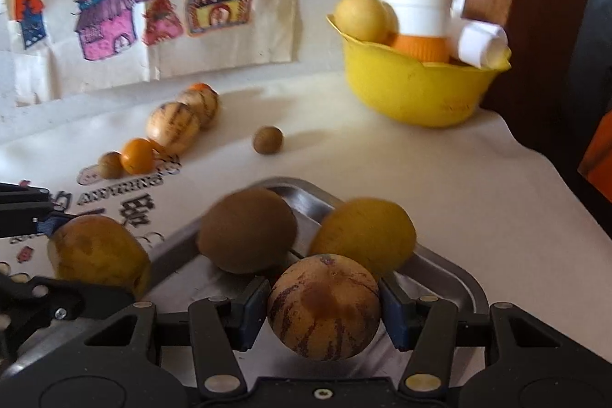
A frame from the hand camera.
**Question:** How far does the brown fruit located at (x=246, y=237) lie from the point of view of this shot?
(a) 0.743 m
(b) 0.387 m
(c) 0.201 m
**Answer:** c

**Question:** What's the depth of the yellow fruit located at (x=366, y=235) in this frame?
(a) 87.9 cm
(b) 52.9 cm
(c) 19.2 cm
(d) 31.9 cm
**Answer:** c

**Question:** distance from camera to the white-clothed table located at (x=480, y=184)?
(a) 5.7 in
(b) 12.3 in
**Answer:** b

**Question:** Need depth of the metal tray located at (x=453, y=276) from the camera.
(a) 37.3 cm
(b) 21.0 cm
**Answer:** b

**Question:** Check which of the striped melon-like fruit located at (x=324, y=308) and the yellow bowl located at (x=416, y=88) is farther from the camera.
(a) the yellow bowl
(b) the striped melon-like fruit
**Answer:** a

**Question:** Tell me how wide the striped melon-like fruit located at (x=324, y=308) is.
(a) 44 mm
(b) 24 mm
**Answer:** a

